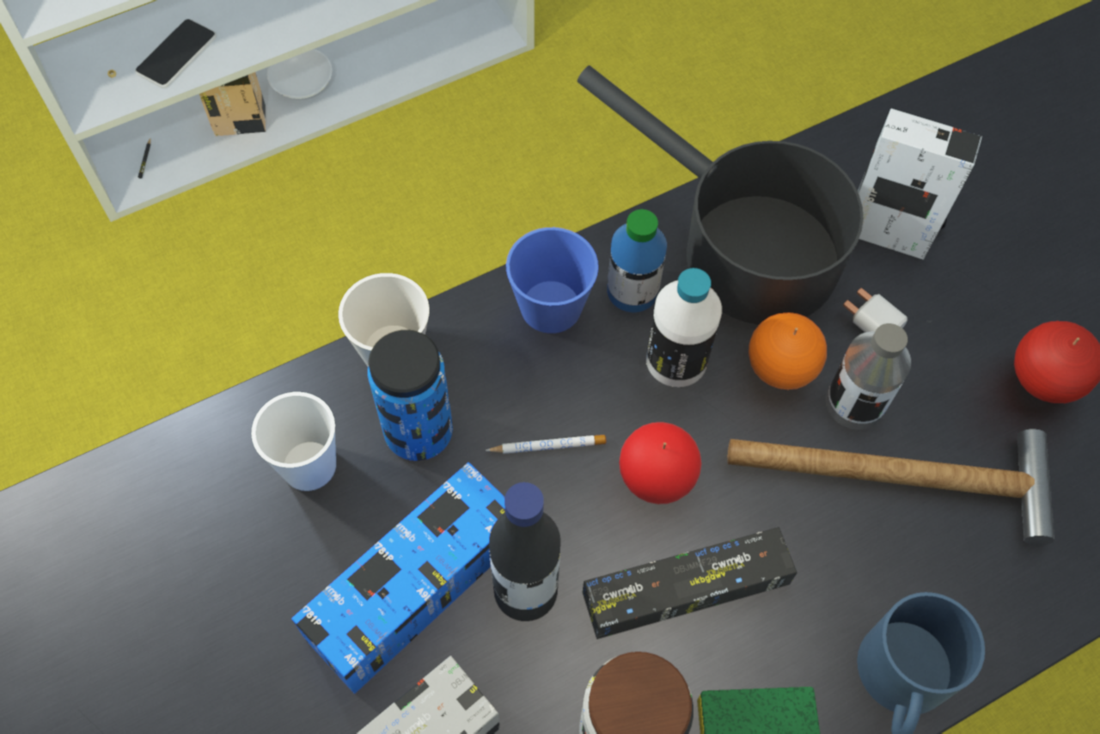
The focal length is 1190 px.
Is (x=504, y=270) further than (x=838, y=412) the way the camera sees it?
Yes

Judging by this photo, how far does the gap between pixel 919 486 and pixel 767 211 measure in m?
0.345

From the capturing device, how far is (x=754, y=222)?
1305 mm

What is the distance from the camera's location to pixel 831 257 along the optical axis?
4.216ft

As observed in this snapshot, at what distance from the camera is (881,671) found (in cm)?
102.6

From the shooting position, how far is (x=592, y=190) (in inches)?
90.06

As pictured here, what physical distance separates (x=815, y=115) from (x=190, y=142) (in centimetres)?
123.0

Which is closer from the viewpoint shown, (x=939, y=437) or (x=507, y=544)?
(x=507, y=544)

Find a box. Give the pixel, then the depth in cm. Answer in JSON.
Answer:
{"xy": [404, 579], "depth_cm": 104.8}

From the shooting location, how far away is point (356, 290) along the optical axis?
1.176 meters

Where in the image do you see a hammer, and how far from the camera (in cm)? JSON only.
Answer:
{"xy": [924, 474], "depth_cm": 114.8}

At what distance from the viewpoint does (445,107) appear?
7.797 ft

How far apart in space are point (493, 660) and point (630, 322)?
37.9 cm

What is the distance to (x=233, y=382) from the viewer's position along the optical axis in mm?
2088

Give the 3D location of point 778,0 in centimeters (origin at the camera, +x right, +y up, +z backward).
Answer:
(48.2, 77.4, -251.9)

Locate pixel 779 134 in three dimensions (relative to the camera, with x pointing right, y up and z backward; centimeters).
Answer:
(45.2, 45.9, -235.5)

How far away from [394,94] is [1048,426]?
1.545m

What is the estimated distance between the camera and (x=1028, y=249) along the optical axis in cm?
129.7
